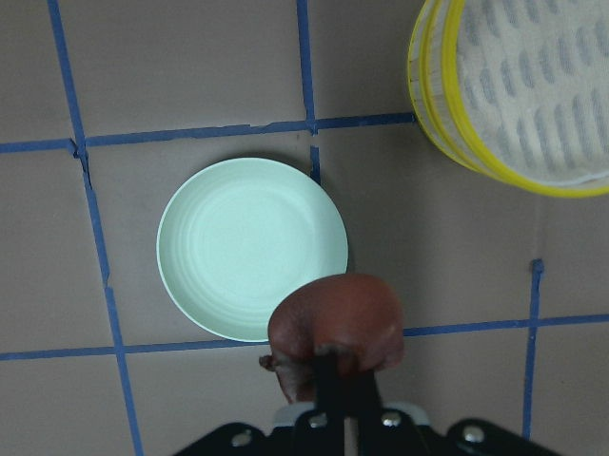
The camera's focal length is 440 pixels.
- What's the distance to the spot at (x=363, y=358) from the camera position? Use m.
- 0.154 m
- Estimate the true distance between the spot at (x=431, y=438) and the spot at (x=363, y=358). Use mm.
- 43 mm
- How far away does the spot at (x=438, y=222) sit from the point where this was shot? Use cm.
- 47.7 cm
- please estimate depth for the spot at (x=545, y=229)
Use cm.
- 47.9 cm
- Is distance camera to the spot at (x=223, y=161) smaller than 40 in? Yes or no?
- yes
